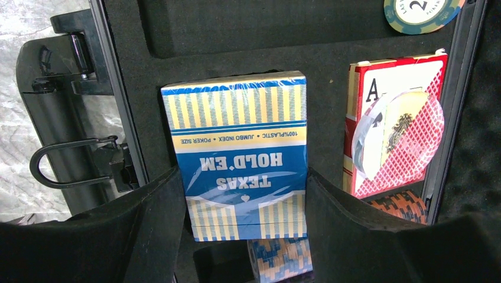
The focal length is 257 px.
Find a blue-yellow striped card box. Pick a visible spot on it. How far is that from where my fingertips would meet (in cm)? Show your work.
Where the fingertips would meet: pixel (245, 172), depth ~ 14.9 cm
Blue-yellow striped card box: pixel (236, 118), depth ~ 11.7 cm
Ahead = object depth - fingertip depth = 11.7 - 14.9 = -3.2 cm
Right of the fingertips ~ -0.3 cm
Down from the fingertips ~ -2.9 cm
Total distance = sqrt(ahead**2 + right**2 + down**2) = sqrt((-3.2)**2 + (-0.3)**2 + (-2.9)**2) = 4.3 cm
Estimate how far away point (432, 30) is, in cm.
15.7
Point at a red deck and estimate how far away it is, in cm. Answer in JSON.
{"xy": [393, 130], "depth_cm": 15.6}
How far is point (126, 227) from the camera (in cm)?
7.5
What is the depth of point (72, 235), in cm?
5.3
